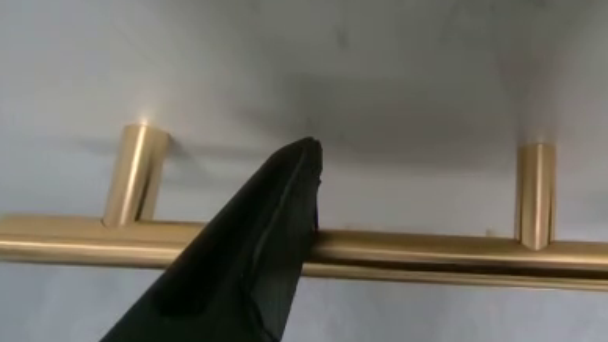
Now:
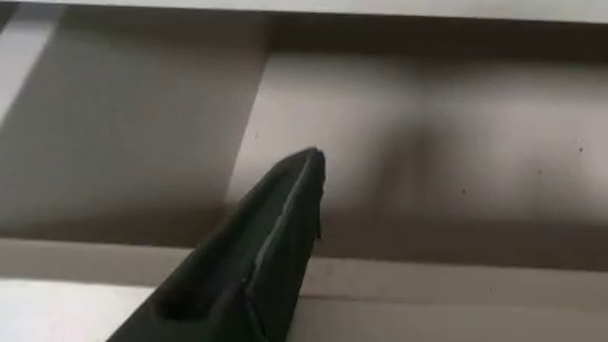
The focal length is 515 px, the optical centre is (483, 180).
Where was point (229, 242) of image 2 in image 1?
on the gripper
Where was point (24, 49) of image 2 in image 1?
out of view
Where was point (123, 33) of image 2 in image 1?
out of view
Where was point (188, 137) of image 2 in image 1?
out of view
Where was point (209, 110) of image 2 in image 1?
out of view
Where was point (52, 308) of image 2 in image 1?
out of view
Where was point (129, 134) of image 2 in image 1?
out of view
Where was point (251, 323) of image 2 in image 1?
on the gripper
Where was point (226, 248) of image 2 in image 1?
on the gripper
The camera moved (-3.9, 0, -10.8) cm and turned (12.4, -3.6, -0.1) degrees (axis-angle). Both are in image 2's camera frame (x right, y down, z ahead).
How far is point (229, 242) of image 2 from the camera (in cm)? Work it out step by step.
Same point in image 1: it moves with the camera, so can't triangulate
Estimated depth ≈ 9.2 cm
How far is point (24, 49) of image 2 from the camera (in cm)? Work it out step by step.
Same point in image 1: out of view, so can't triangulate
Estimated depth ≈ 17.3 cm
